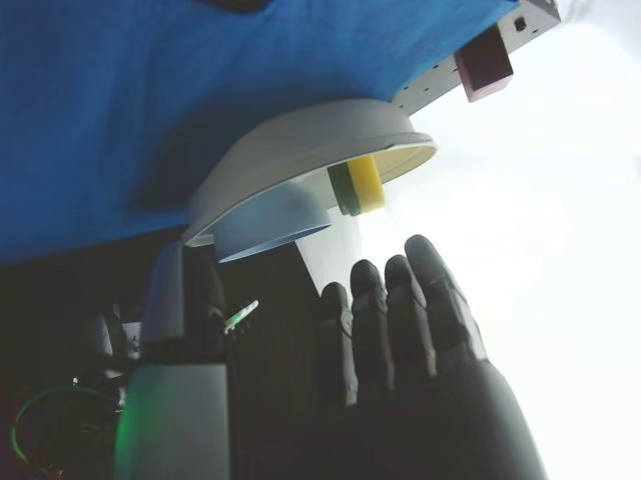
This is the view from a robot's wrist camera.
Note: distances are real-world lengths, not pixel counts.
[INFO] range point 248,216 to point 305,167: 139 mm.
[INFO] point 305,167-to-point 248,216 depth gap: 119 mm.
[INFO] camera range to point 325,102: 210 mm.
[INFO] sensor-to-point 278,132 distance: 201 mm.
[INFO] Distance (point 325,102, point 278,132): 38 mm.
